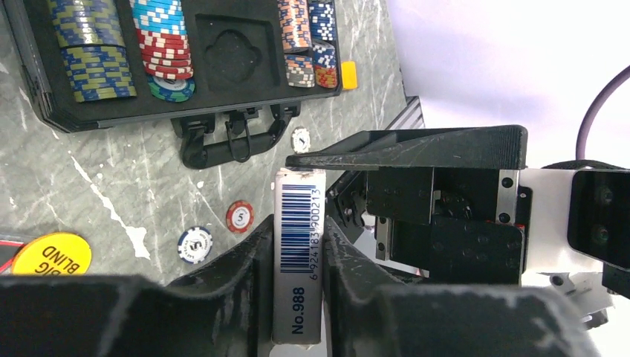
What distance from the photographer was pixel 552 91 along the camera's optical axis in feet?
1.96

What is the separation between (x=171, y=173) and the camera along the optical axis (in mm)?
324

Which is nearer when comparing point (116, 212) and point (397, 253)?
point (397, 253)

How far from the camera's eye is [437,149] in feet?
0.56

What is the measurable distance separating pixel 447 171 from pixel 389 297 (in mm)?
188

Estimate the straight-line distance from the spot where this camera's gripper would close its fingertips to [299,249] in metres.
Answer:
0.04

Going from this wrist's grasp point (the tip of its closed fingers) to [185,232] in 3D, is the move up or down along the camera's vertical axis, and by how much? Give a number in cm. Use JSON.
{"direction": "down", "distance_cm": 3.8}

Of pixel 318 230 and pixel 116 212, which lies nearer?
pixel 318 230

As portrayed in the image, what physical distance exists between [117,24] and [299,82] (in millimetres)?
186

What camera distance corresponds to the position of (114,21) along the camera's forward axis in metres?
0.22

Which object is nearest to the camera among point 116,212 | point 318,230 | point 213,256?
point 318,230

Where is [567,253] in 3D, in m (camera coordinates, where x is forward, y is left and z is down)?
(0.168, -0.134, 0.039)

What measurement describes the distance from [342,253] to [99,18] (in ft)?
0.76

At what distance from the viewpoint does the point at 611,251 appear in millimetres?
144

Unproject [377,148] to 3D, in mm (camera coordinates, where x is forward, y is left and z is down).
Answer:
(199, -39, -20)

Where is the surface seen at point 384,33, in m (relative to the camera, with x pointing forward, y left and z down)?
(0.624, -0.137, -0.288)

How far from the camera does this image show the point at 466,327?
0.102ft

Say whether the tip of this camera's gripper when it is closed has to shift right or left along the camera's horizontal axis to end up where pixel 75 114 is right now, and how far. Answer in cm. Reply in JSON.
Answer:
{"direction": "left", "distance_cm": 15.9}

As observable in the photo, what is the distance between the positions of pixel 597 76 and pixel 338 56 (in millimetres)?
473

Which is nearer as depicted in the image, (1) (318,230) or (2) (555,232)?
(1) (318,230)

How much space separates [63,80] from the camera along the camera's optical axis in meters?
0.21

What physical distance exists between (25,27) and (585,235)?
339 millimetres

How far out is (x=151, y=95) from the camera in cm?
25.5

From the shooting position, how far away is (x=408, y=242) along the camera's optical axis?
0.23 m

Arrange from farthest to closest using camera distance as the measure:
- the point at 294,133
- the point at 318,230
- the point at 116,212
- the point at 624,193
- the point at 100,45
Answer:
1. the point at 294,133
2. the point at 116,212
3. the point at 100,45
4. the point at 624,193
5. the point at 318,230

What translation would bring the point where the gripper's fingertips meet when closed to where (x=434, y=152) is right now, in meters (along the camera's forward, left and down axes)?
(0.021, -0.070, -0.033)

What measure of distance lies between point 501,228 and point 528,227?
0.02 m
